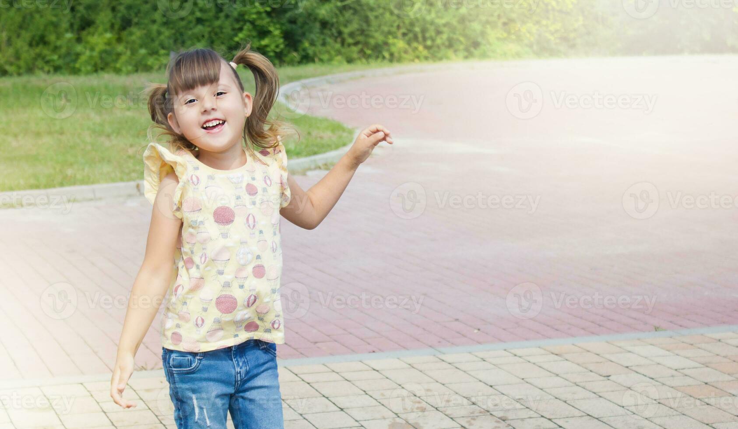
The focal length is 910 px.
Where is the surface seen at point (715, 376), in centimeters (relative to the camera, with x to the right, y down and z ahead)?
(187, 87, 493)

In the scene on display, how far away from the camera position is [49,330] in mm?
5840

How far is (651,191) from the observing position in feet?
35.3

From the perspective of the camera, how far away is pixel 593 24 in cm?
3234

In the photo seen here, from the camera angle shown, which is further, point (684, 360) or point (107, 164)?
point (107, 164)

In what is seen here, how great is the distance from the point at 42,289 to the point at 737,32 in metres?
31.3

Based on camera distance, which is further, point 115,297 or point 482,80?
point 482,80

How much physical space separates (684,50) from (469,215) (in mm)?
26986

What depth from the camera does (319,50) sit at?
2773cm

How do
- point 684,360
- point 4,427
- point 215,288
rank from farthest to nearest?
point 684,360 → point 4,427 → point 215,288

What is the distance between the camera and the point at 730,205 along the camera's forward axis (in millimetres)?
9930

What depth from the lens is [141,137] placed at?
44.4ft

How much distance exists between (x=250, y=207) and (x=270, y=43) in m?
25.3

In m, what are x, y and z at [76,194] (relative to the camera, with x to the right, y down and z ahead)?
(-3.20, -0.22, 9.99)

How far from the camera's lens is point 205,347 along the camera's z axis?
8.70 feet

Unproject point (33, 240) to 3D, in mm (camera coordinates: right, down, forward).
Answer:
(-3026, 235, 8227)

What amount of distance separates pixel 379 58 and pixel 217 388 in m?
26.1

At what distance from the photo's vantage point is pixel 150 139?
2947 mm

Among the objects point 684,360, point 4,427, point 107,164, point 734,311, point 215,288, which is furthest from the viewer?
point 107,164

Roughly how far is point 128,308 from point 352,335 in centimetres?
318

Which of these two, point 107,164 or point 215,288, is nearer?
point 215,288

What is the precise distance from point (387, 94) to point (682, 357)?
1490 cm

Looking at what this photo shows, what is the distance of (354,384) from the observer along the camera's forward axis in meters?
4.79
